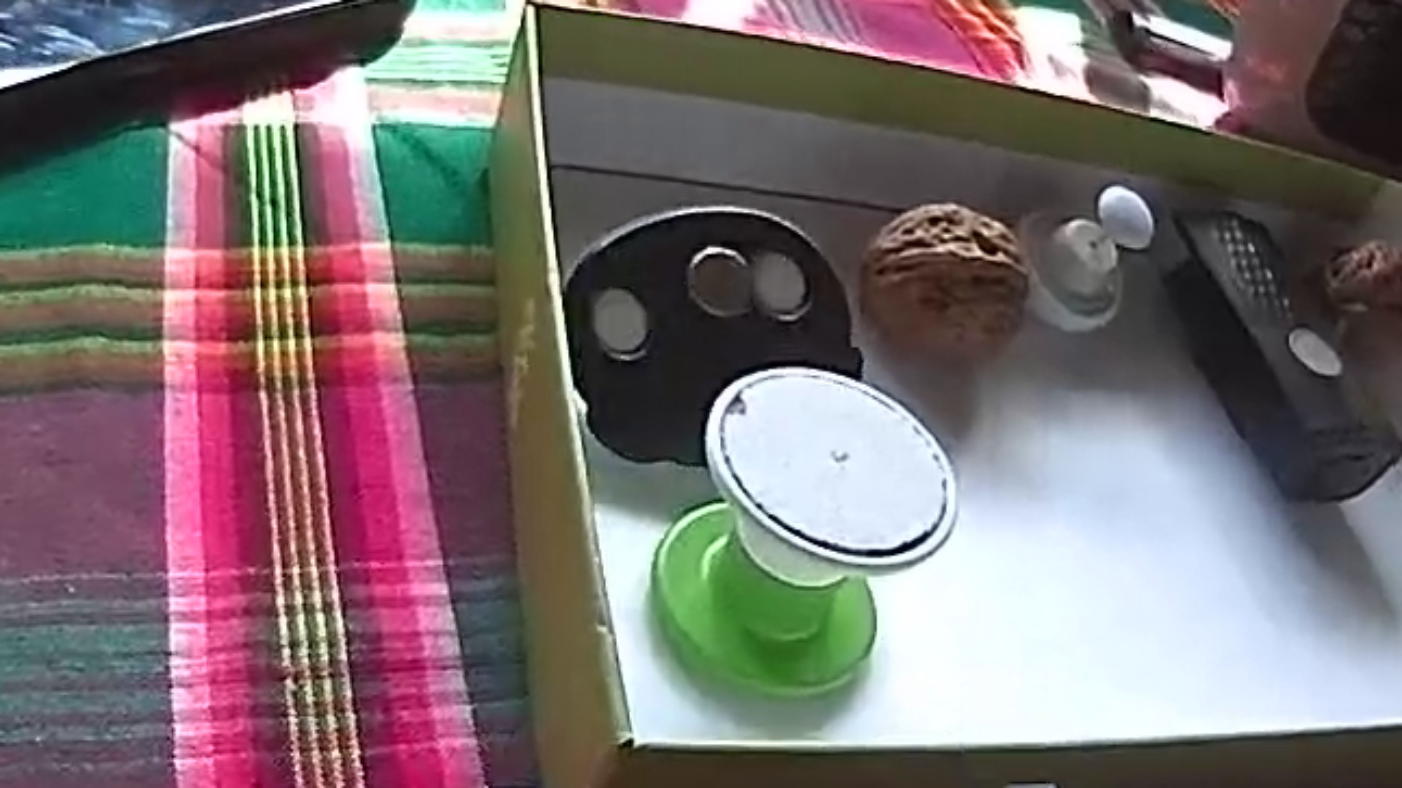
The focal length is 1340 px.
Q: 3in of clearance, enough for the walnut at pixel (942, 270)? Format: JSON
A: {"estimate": true}
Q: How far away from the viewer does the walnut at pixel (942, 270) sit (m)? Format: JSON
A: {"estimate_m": 0.227}
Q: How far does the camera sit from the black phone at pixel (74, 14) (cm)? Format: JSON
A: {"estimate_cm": 22.3}
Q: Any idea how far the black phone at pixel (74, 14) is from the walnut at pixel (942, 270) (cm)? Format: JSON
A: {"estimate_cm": 17.3}
